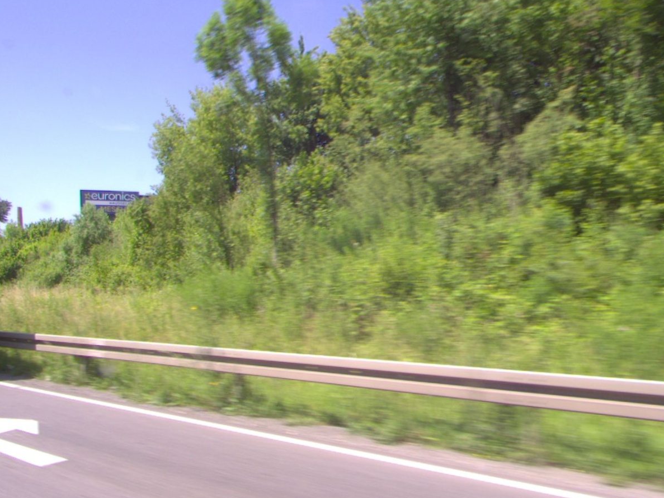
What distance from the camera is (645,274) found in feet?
31.1

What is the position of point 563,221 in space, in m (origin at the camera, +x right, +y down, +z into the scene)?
(5.18, -0.60, 11.93)

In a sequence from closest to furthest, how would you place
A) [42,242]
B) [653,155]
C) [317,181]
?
[653,155]
[317,181]
[42,242]

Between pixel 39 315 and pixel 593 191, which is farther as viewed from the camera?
pixel 39 315

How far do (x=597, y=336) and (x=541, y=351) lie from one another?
1.09 metres

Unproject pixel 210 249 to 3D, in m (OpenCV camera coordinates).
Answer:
(-5.31, 0.04, 25.02)

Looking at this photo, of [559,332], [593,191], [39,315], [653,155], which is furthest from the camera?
[39,315]

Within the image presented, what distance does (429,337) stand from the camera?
8.99 m

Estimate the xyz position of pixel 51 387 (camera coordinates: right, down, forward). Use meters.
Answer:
(-4.54, 2.18, 9.29)

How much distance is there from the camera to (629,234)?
11.0 metres

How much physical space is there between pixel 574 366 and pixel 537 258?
434cm

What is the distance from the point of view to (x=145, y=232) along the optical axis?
3643 cm

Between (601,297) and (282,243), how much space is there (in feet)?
29.8

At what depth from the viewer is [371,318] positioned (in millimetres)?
11503

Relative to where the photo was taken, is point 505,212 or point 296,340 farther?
point 505,212

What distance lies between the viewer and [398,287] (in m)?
11.7

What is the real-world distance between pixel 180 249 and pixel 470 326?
23.6m

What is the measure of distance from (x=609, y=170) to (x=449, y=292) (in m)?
4.70

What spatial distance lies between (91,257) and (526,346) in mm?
41042

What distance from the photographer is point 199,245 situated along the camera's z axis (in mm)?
27869

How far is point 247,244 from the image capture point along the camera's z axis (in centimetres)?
2631

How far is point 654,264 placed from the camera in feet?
30.2

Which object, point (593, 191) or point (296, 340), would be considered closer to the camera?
point (296, 340)
